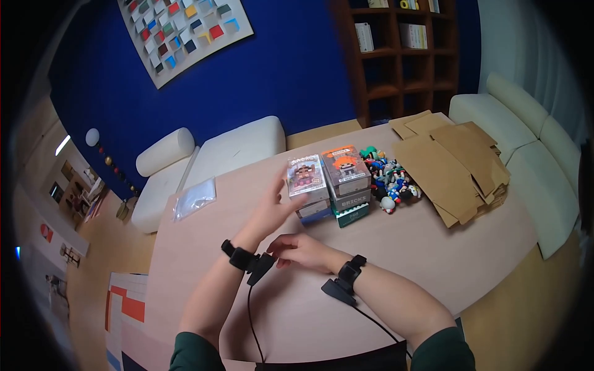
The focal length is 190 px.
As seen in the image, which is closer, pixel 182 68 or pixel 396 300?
pixel 396 300

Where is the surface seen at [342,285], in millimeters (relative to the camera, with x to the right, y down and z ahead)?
(76, 189, 325)

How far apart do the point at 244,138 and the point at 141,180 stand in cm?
180.1

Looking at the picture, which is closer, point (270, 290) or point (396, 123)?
point (270, 290)

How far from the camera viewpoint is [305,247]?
363 millimetres

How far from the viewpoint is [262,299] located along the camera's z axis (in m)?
0.367

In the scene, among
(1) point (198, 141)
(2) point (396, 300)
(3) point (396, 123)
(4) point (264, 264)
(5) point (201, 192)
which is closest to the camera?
(2) point (396, 300)

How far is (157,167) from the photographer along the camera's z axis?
186.2cm

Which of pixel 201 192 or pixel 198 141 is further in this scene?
pixel 198 141

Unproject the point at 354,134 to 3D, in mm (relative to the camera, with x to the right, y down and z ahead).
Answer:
(178, -182, 620)

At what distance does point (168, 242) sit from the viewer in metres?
0.575

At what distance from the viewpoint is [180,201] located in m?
0.669

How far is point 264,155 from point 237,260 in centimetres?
120.3

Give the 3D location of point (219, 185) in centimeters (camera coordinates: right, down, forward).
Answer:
(-31.4, -0.9, 67.2)

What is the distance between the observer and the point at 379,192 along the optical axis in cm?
44.9

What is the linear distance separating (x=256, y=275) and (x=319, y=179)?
23.0 cm

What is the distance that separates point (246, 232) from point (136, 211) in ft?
6.998

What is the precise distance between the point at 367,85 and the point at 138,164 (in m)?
2.768

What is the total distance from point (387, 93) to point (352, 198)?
59.00 inches

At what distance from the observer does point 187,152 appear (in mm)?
1875

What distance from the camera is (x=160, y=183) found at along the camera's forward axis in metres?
1.620

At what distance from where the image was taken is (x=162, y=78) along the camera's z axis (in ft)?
4.327

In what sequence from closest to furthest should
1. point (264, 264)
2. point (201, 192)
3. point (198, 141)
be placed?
point (264, 264) → point (201, 192) → point (198, 141)
